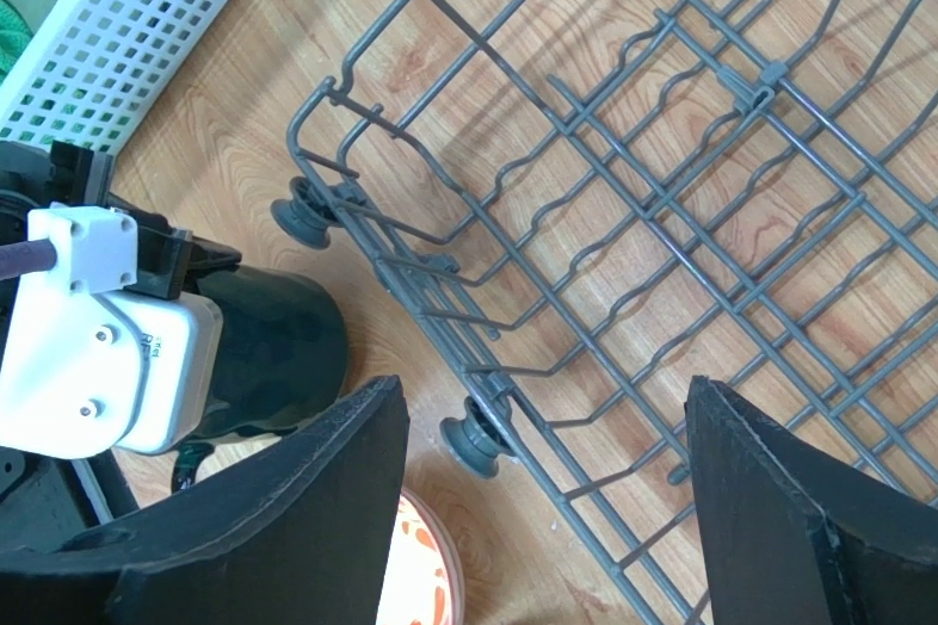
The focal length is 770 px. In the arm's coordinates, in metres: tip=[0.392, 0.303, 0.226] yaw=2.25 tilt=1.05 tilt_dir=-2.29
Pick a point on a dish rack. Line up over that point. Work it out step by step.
Dish rack: pixel (855, 148)
Spot straight below the gripper: (687, 409)
Error right in the image ≈ 0.077 m
Error up in the image ≈ 0.109 m
Image right, in the arm's axes = (cos(yaw), sin(yaw)) = (cos(2.25), sin(2.25)) = (-0.628, 0.778)
Image up, in the arm's axes = (-sin(yaw), cos(yaw)) = (-0.778, -0.628)
Move = error right · image right + error up · image up = 0.077 · (-0.628, 0.778) + 0.109 · (-0.778, -0.628) = (-0.133, -0.009) m
Goal = tip + move = (0.392, 0.303) + (-0.133, -0.009) = (0.259, 0.294) m
Distance to move = √((-0.133)² + (-0.009)²) = 0.133 m
Lined up already (within 0.02 m)? 0.133 ≥ 0.02, so no
